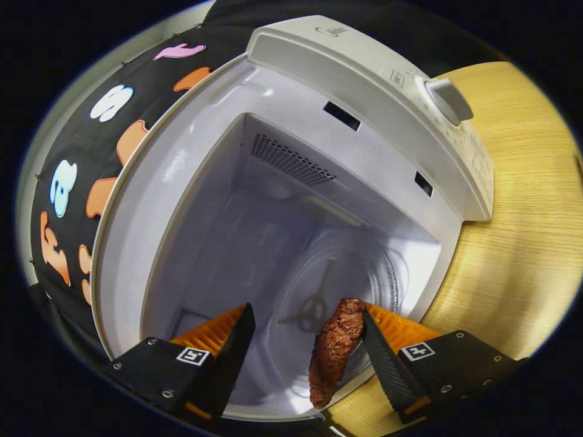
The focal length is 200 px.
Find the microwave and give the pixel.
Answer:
(295, 199)

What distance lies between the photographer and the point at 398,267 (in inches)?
6.20

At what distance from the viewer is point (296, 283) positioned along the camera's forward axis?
0.268m

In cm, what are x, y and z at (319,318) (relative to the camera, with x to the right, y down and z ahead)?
(3.1, 12.9, 19.7)

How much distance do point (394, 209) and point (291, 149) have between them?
7.4 centimetres

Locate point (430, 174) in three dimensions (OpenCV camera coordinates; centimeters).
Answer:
(9.7, -3.7, 11.1)

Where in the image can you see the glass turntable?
[332,303]

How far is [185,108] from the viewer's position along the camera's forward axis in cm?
6.4

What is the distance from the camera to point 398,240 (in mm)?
168

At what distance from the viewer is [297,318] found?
0.228 m

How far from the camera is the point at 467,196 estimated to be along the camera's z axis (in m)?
0.112

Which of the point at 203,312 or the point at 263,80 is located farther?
the point at 203,312

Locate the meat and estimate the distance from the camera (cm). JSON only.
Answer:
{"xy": [334, 349], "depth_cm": 9.3}

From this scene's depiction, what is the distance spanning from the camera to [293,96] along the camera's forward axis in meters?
0.080

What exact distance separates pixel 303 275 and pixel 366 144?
21.7 centimetres

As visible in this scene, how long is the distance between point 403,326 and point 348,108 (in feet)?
0.481

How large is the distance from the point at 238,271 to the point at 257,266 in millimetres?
30

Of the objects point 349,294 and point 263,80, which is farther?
point 349,294

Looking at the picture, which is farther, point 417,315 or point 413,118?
point 417,315

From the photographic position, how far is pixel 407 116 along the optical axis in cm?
8.1
